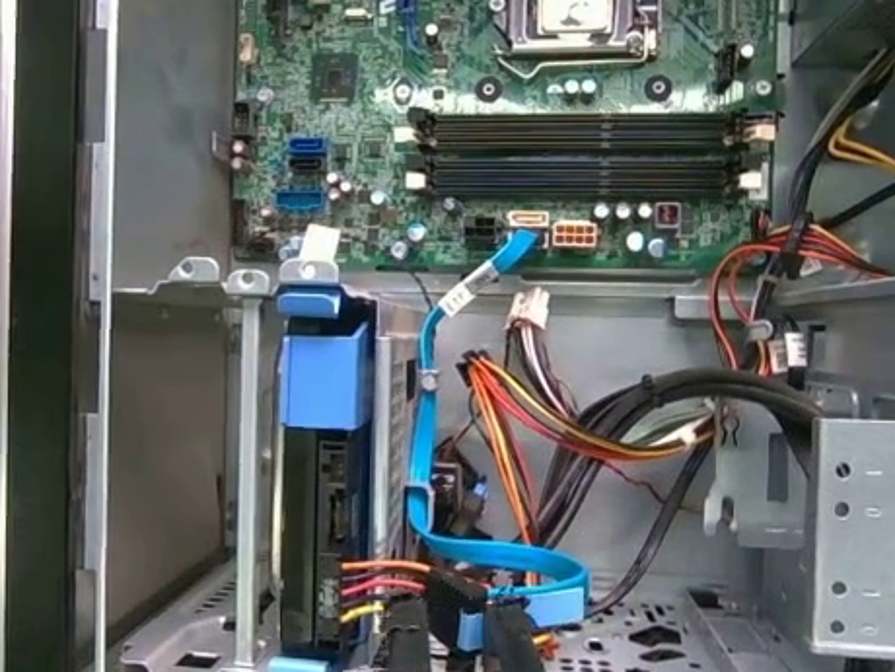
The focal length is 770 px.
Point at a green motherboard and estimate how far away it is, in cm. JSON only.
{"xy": [489, 47], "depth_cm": 35.3}
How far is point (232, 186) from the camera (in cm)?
37.4
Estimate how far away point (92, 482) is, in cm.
22.0
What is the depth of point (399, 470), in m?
0.27
